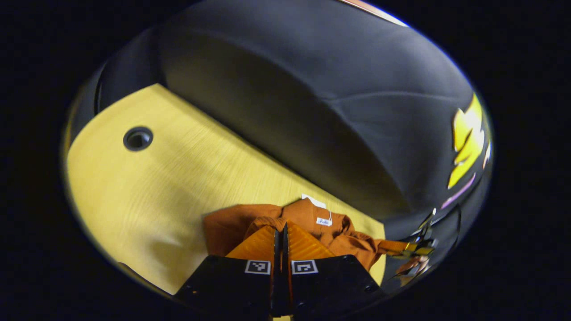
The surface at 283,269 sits 2.6 in from the camera.
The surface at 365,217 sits 18.1 in from the camera.
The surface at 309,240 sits 3.9 in from the camera.
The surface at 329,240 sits 9.9 in from the camera.
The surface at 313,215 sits 11.0 in from the camera.
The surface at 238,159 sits 10.8 in from the camera.
